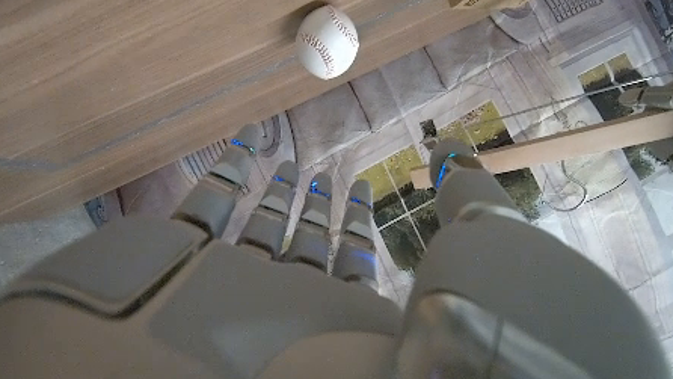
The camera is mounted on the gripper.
Tell me the distance between the camera and point <97, 178>.
[a] 59.5 cm [b] 245.2 cm [c] 497.9 cm [d] 120.7 cm
[a]
What distance separates point <666, 340> from the camera?
[a] 43.5 cm [b] 24.6 cm [c] 76.9 cm
[c]
What's the camera depth reading for point <2, 195>?
[a] 83.3 cm [b] 47.5 cm
[b]
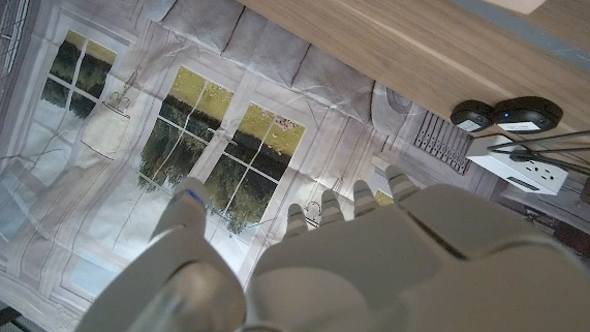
Tell me the distance between the camera and point <78, 123>.
[a] 43.2 cm [b] 60.9 cm [c] 85.7 cm [d] 120.7 cm
[b]
What distance separates point <96, 93> from the camera?
[a] 109.0 cm [b] 194.6 cm [c] 347.2 cm [d] 61.1 cm
[d]
What's the camera depth reading for point <116, 115>?
[a] 57.8 cm [b] 124.2 cm
[a]
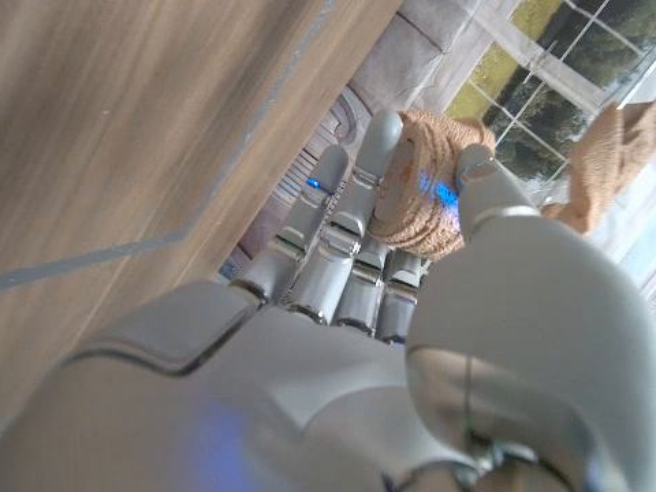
Tell me the distance between the camera and point <213, 151>.
[a] 38.0 cm [b] 77.8 cm [c] 111.3 cm [d] 54.4 cm
[a]
What distance separates point <99, 324> from the camera?
[a] 43.2 cm [b] 92.4 cm
[a]
What's the camera depth reading for point <116, 260>?
[a] 36.5 cm [b] 25.9 cm
[a]
